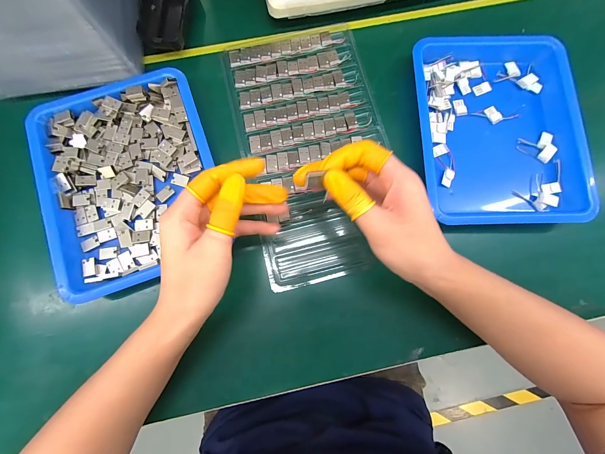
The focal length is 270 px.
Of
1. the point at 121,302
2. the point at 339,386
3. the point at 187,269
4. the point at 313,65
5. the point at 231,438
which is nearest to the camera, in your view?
the point at 187,269

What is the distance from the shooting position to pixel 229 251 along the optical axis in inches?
7.63

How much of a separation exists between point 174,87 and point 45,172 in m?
0.16

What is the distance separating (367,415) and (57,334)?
369mm

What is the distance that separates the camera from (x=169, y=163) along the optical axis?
0.29 metres

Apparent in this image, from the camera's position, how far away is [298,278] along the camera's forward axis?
0.28 m

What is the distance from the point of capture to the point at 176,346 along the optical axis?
7.66 inches

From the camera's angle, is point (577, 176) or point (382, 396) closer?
point (577, 176)

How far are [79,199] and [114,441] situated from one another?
22.8 centimetres

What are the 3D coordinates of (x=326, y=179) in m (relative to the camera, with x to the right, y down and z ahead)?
(0.018, -0.035, 0.197)

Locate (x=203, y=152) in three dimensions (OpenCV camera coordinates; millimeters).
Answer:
(-103, -77, 280)

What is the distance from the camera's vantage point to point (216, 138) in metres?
0.31

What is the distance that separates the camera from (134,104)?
0.974ft

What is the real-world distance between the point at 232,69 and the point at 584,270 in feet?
1.48

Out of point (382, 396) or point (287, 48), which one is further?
point (382, 396)

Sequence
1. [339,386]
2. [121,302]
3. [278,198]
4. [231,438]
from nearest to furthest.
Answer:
[278,198]
[121,302]
[231,438]
[339,386]

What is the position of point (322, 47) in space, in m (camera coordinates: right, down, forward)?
(0.024, -0.215, 0.323)

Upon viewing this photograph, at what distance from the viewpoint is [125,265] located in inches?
10.87

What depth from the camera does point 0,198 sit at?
1.056ft

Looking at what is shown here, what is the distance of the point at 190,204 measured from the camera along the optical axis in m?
0.19

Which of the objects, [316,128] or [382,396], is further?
[382,396]

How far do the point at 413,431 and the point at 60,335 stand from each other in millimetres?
424

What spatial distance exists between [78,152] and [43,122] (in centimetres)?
4.7
